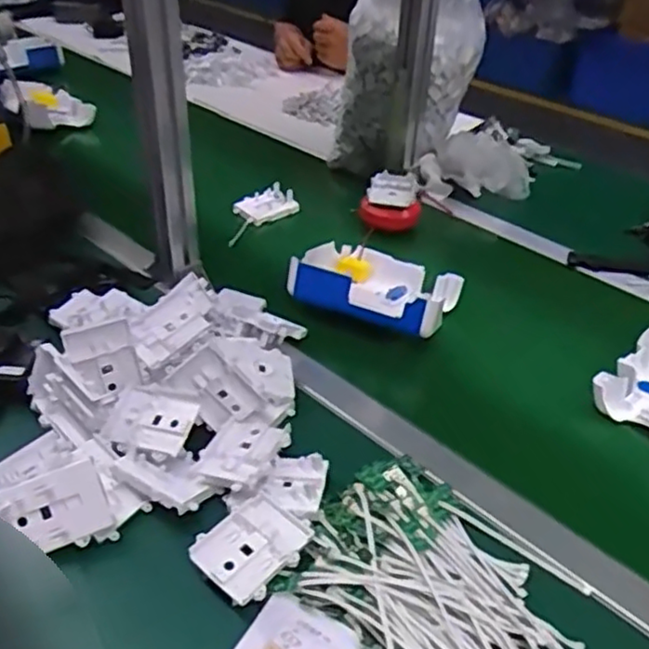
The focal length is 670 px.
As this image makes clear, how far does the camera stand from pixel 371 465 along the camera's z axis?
619mm

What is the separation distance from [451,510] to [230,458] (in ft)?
0.65

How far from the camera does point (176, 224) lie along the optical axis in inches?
31.86

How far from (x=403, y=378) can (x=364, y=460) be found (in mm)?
206

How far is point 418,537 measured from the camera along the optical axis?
544 millimetres

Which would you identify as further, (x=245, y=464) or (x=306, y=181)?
(x=306, y=181)

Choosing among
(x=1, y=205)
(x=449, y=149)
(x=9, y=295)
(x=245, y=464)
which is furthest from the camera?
(x=449, y=149)

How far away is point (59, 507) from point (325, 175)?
729 mm

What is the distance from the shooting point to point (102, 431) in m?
0.60

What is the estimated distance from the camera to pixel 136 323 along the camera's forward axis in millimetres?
680

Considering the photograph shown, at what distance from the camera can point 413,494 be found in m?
0.59

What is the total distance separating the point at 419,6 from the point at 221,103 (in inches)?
22.85

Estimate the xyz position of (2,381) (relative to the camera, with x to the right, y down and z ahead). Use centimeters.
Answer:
(-32.0, 5.7, 66.8)

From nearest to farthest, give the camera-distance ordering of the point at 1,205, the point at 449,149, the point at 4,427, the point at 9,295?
the point at 4,427
the point at 9,295
the point at 1,205
the point at 449,149

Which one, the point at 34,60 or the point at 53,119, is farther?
the point at 34,60

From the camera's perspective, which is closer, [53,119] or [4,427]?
[4,427]

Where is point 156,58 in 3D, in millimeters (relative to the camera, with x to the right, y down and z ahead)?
(-156, -247, 625)

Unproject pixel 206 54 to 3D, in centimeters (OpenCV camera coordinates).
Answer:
(-25.7, -59.1, 147.3)

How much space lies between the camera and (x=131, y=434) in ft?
1.98

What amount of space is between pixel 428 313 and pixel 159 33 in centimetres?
38.2

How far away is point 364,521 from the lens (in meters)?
0.55

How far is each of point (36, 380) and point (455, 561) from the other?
404 millimetres

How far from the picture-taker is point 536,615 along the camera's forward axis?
0.51 metres
